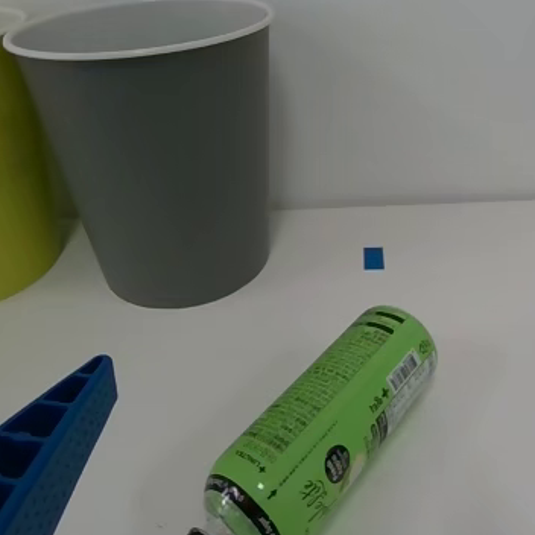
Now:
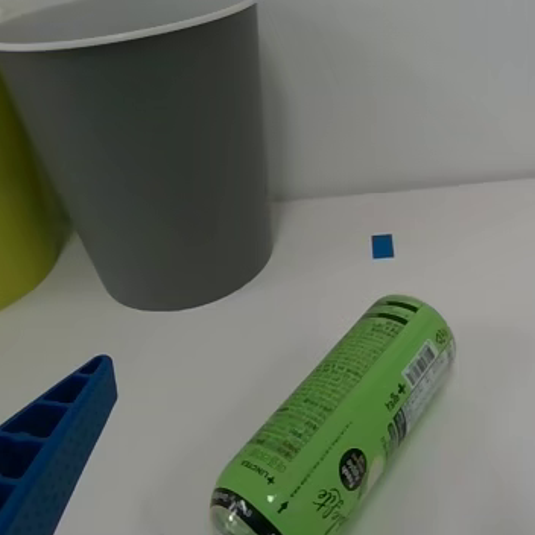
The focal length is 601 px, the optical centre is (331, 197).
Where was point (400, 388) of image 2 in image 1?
[384, 392]
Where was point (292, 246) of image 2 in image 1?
[288, 254]
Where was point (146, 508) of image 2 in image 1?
[142, 492]
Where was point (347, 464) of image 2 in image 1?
[332, 458]
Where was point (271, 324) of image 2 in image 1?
[265, 327]
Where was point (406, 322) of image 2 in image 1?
[392, 332]
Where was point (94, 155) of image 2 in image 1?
[109, 159]
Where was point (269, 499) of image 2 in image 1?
[260, 486]
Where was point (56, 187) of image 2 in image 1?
[69, 186]
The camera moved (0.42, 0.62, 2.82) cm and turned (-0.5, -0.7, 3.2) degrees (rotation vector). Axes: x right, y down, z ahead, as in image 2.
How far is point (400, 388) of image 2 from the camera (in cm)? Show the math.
Same point in image 1: (384, 392)
Lens distortion: small
Corrected for the turn = (384, 392) rotated by (0.5, 0.7, -3.2) degrees = (402, 383)
Disparity in y = 383 - 388 = -5 px, too small to triangulate
Estimated depth: about 32.9 cm
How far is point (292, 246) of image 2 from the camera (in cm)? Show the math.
Same point in image 1: (288, 254)
Lens distortion: small
Corrected for the turn = (288, 254) rotated by (0.5, 0.7, -3.2) degrees = (298, 251)
Disparity in x = 298 - 292 = 6 px, too small to triangulate
Estimated depth: about 55.7 cm
